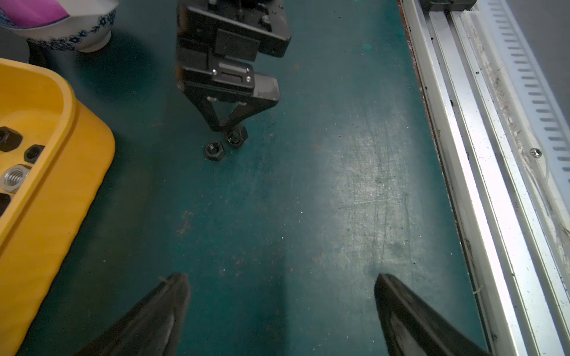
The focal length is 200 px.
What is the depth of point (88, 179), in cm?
17.6
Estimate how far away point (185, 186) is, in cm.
19.7
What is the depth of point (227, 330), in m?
0.16
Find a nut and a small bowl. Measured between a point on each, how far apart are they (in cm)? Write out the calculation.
Nut: at (214, 152), depth: about 20.7 cm
Small bowl: at (82, 33), depth: about 21.2 cm
Difference in the image plane: about 18.7 cm
Depth difference = 21.2 - 20.7 = 0.5 cm
Straight-line distance = sqrt(difference in the image plane^2 + depth difference^2) = sqrt(18.7^2 + 0.5^2) = 18.7 cm
